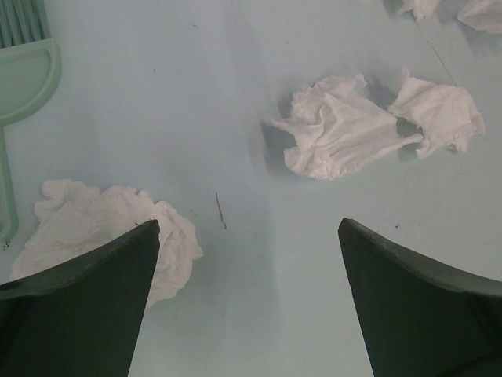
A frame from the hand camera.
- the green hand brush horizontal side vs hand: Left
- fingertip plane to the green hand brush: 12.9 centimetres
